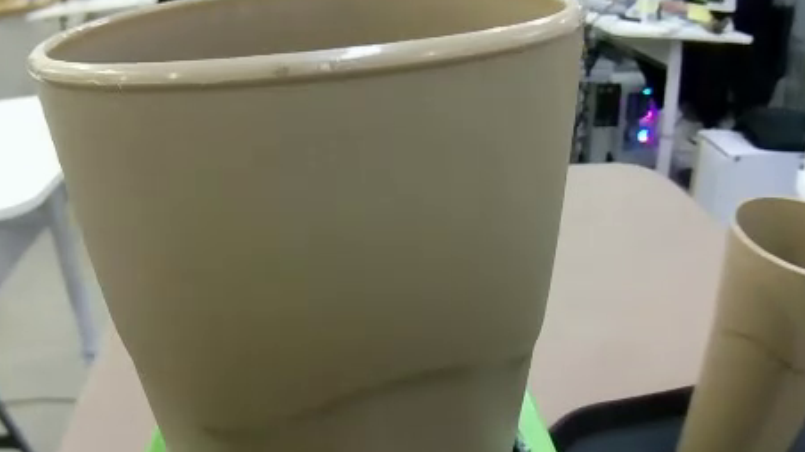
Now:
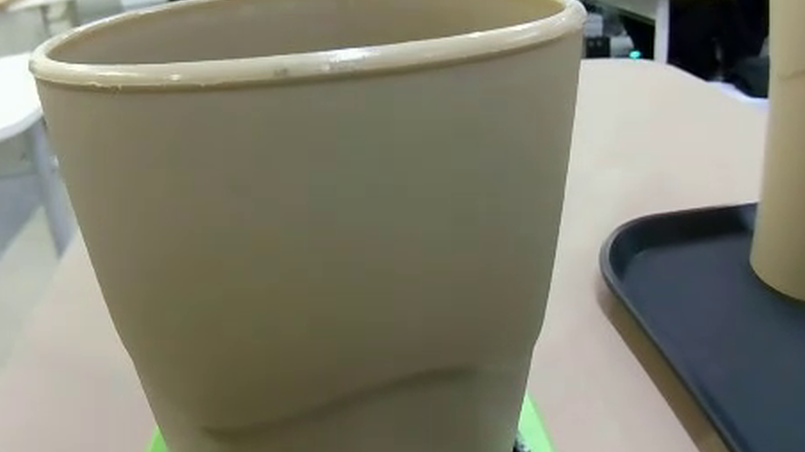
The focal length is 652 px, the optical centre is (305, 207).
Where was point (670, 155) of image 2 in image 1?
[636, 305]
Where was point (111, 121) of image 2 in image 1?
on the gripper
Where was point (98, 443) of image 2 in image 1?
out of view
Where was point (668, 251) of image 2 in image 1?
[604, 433]
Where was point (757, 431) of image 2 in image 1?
out of view
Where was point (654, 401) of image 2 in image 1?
out of view
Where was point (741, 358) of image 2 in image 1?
out of view
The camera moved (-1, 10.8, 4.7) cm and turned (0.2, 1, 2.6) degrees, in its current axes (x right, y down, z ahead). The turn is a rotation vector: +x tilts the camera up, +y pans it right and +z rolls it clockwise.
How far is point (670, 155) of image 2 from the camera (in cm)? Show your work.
Match in image 1: (636, 305)
Lens distortion: too large to triangulate
Estimated depth ≈ 43.2 cm
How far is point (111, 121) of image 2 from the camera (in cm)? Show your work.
Match in image 1: it moves with the camera, so can't triangulate
Estimated depth ≈ 6.4 cm
